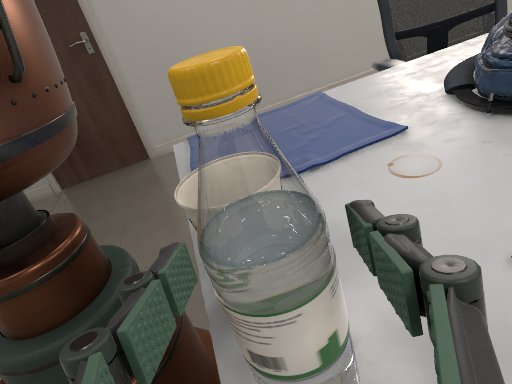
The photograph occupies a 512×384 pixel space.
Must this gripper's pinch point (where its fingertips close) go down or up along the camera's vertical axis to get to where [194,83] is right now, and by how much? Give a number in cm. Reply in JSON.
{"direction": "up", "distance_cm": 6.9}

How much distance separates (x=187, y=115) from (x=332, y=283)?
0.100 m

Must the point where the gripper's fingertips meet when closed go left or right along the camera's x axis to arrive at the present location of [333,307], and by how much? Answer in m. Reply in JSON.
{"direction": "right", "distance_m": 0.031}

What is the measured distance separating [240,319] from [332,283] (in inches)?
1.81

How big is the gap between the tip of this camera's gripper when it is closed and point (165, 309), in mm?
52

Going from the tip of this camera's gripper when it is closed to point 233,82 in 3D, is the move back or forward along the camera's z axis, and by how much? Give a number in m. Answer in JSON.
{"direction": "back", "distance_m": 0.045}

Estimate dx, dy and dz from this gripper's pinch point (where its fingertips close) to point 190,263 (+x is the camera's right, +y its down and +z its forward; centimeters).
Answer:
(-4.1, 0.6, 1.8)

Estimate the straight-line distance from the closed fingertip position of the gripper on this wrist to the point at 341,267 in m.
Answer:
0.173

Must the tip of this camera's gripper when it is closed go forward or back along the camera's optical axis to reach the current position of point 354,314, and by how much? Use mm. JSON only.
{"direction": "forward", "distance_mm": 106}

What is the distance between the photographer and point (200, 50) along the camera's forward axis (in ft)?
9.288

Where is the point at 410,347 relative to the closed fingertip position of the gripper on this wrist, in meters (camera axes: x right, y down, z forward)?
(0.100, 0.075, 0.072)

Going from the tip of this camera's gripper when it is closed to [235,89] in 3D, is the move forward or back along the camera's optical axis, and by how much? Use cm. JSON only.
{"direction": "back", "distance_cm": 4.4}

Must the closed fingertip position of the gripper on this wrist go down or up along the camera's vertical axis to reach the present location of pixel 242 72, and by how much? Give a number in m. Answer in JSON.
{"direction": "up", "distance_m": 0.075}

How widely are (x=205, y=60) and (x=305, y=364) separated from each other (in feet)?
0.477

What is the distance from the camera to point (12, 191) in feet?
1.484

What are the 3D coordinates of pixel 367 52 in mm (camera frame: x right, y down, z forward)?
(1030, -1288, 3221)

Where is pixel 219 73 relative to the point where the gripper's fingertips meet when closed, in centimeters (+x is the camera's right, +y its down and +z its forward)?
(-1.8, -7.2, -4.7)

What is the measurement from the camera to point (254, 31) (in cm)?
288.2

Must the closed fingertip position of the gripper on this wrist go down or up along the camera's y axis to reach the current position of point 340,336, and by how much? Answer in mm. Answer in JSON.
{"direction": "down", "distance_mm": 42}

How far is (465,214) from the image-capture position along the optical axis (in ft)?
1.103
